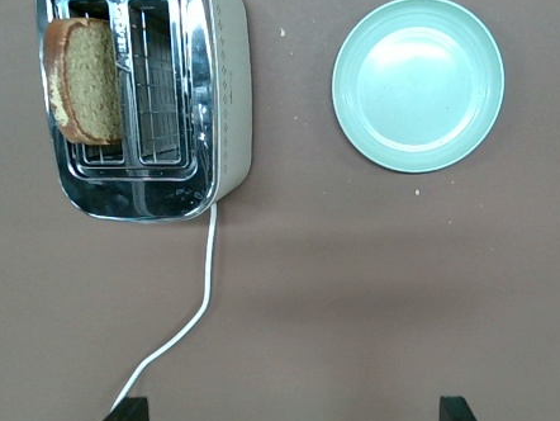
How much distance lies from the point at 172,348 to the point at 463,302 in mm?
404

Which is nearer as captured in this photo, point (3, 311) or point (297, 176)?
point (297, 176)

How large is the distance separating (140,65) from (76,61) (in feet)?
0.183

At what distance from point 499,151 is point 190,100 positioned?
0.379m

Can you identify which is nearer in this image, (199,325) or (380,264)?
(380,264)

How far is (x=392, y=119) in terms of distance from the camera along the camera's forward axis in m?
0.587

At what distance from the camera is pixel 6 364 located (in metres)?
0.739

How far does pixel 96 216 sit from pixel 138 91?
0.121 metres

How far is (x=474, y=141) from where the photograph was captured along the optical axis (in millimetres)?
568

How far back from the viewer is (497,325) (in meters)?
0.630

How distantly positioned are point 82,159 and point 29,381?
0.447 m

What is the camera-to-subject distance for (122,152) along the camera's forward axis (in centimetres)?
46.5

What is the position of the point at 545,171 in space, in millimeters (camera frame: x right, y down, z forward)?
(330, -48, 582)

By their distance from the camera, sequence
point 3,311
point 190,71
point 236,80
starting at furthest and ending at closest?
point 3,311 > point 236,80 > point 190,71

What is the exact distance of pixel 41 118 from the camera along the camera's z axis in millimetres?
652

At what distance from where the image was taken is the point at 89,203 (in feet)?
1.540

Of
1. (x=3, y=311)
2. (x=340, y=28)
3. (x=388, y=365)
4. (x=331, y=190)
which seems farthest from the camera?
(x=3, y=311)

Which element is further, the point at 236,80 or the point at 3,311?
the point at 3,311

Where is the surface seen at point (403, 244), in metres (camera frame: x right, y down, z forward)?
(0.161, 0.044, 0.624)

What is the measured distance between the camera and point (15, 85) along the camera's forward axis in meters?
0.647

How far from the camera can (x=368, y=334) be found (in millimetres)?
656

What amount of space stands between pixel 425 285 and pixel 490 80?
0.883 feet

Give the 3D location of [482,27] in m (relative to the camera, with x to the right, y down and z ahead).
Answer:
(0.228, -0.207, 0.536)
